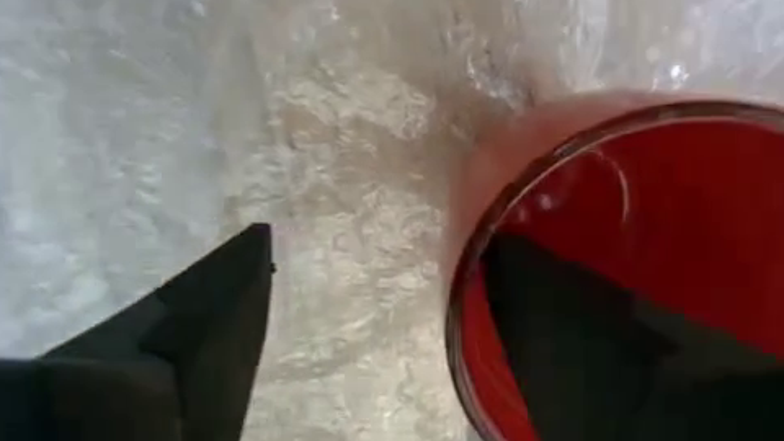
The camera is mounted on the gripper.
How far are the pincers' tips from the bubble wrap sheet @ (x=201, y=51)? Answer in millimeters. 119 millimeters
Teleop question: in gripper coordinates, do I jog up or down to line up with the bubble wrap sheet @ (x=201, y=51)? up
